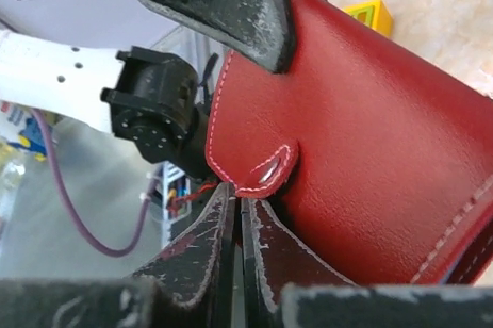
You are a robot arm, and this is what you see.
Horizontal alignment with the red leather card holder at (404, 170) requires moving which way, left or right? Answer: right
